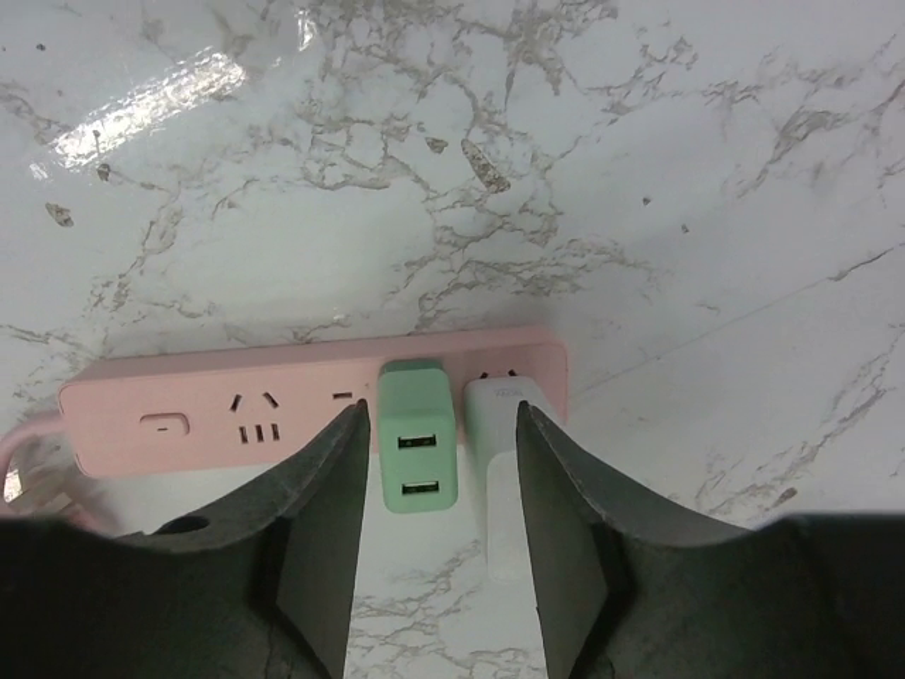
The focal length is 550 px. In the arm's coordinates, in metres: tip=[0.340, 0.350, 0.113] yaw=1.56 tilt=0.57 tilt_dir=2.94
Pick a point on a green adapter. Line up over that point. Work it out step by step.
Green adapter: at (416, 418)
Where the gripper would land: (417, 320)
Error right in the image: about -0.005 m
Error up in the image: about -0.013 m
Image right, in the arm's axes = (cos(yaw), sin(yaw)) = (cos(1.56), sin(1.56)) = (0.011, 1.000)
Image up, in the arm's axes = (-sin(yaw), cos(yaw)) = (-1.000, 0.011)
Move = error right * image right + error up * image up = -0.005 * (0.011, 1.000) + (-0.013) * (-1.000, 0.011) = (0.013, -0.005) m
New position = tip + move = (0.340, 0.350) + (0.013, -0.005) = (0.353, 0.345) m
Length of the move = sqrt(0.013^2 + (-0.005)^2) = 0.014 m
Lined up already (within 0.02 m)? 0.014 < 0.02, so yes
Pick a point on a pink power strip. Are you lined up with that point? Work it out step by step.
Pink power strip: at (236, 406)
Where the gripper would land: (417, 320)
Error right in the image: about -0.074 m
Error up in the image: about -0.026 m
Image right, in the arm's axes = (cos(yaw), sin(yaw)) = (cos(1.56), sin(1.56)) = (0.011, 1.000)
Image up, in the arm's axes = (-sin(yaw), cos(yaw)) = (-1.000, 0.011)
Move = error right * image right + error up * image up = -0.074 * (0.011, 1.000) + (-0.026) * (-1.000, 0.011) = (0.025, -0.074) m
New position = tip + move = (0.340, 0.350) + (0.025, -0.074) = (0.365, 0.276) m
Length of the move = sqrt(0.025^2 + (-0.074)^2) = 0.078 m
Lined up (within 0.02 m)? 0.078 >= 0.02, so no
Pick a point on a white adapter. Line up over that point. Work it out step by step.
White adapter: at (491, 399)
Where the gripper would land: (417, 320)
Error right in the image: about 0.024 m
Error up in the image: about -0.018 m
Image right, in the arm's axes = (cos(yaw), sin(yaw)) = (cos(1.56), sin(1.56)) = (0.011, 1.000)
Image up, in the arm's axes = (-sin(yaw), cos(yaw)) = (-1.000, 0.011)
Move = error right * image right + error up * image up = 0.024 * (0.011, 1.000) + (-0.018) * (-1.000, 0.011) = (0.018, 0.024) m
New position = tip + move = (0.340, 0.350) + (0.018, 0.024) = (0.358, 0.374) m
Length of the move = sqrt(0.018^2 + 0.024^2) = 0.030 m
Lined up already (within 0.02 m)? 0.030 >= 0.02, so no
